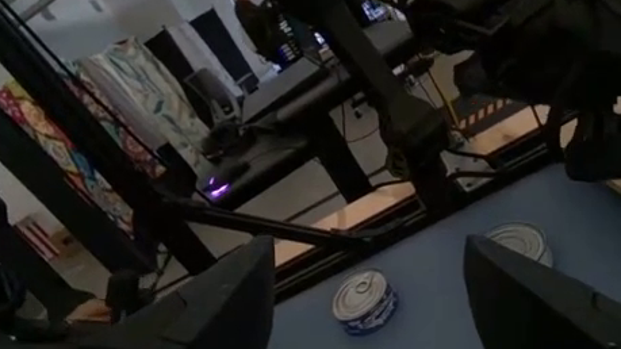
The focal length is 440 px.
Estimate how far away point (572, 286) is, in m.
0.07
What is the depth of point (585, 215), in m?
0.50
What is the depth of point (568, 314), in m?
0.07
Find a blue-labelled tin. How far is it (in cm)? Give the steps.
Pixel: (367, 296)
Edges: (338, 321), (388, 284)
Size in the image = sqrt((388 - 338)**2 + (321 - 284)**2) = 62 px
True size ~ 7.6 cm
Depth = focal length * true size / size in the image = 440 * 7.6 / 62 = 53.9 cm
